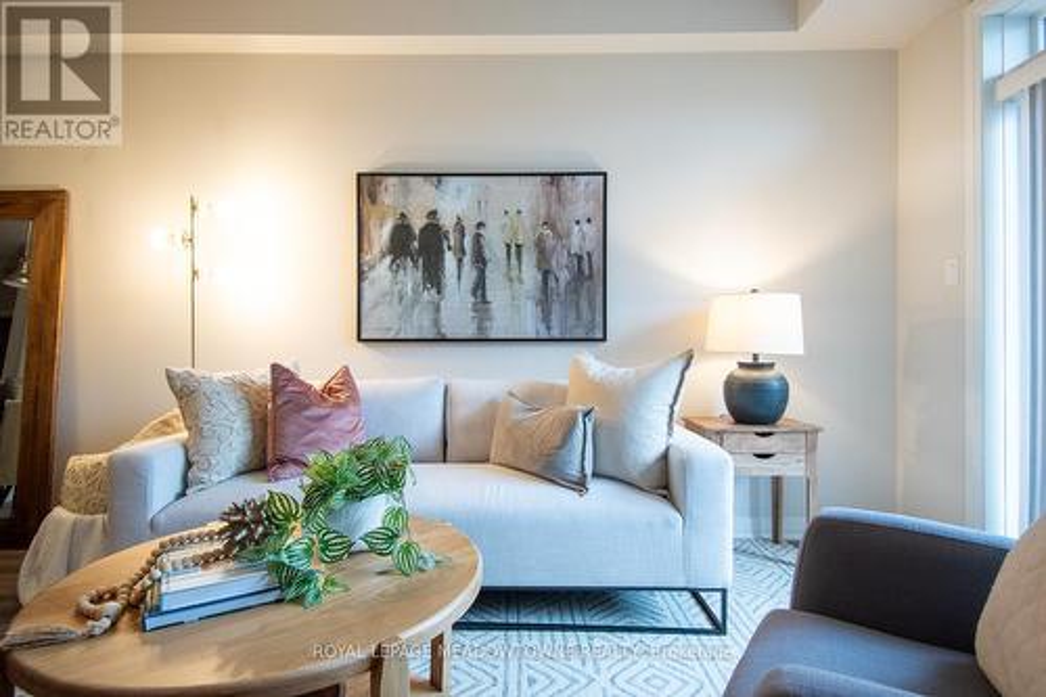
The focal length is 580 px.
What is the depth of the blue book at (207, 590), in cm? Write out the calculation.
Edge pixels: (152, 603), (273, 578)
Real span ≈ 24.6 cm
Span in the image = √((273 − 152)² + (603 − 578)²) = 124 px
Depth = focal length × real span ÷ span in the image = 580 × 24.6 ÷ 124 = 115.1 cm
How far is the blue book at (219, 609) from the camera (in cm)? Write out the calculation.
Edge pixels: (141, 621), (282, 597)
Real span ≈ 27.7 cm
Span in the image = √((282 − 141)² + (621 − 597)²) = 143 px
Depth = focal length × real span ÷ span in the image = 580 × 27.7 ÷ 143 = 112.3 cm
